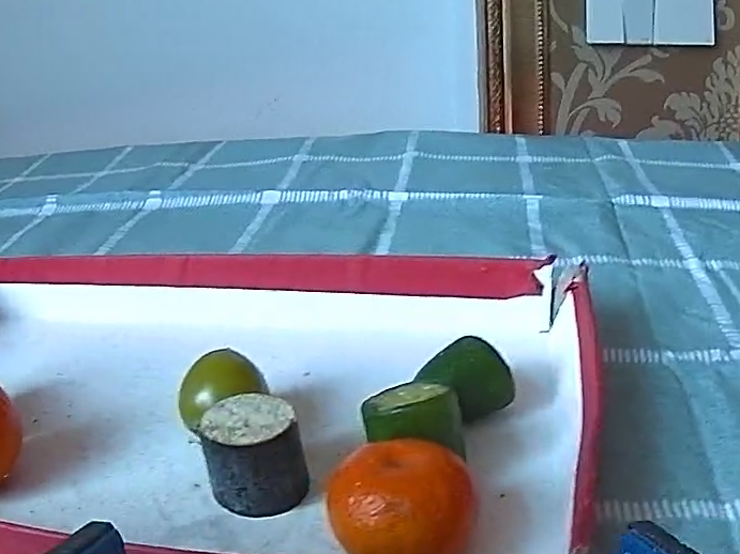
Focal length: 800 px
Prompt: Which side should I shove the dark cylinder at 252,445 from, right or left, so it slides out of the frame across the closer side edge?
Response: Right

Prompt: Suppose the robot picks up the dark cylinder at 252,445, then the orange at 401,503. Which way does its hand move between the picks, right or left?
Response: Right

